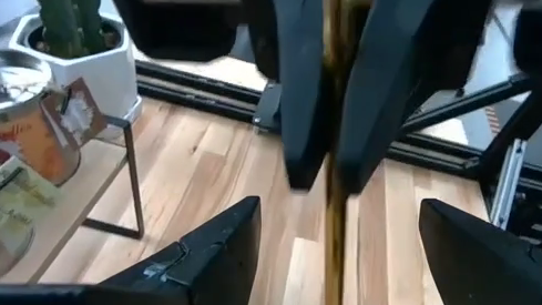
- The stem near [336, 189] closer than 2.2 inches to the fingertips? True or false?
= true
